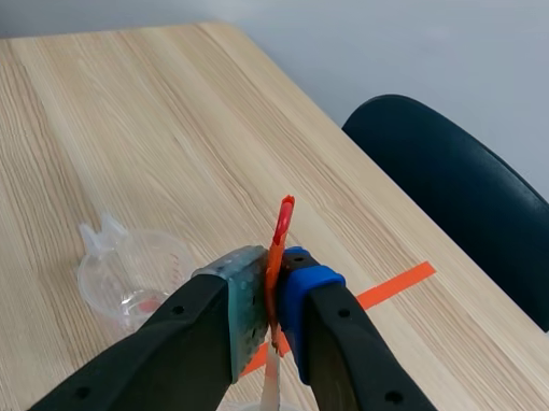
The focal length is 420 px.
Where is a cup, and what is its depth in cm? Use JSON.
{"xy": [130, 270], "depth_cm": 43.3}
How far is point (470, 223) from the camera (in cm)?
59.3
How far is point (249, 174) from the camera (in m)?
0.58
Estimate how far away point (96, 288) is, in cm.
35.7
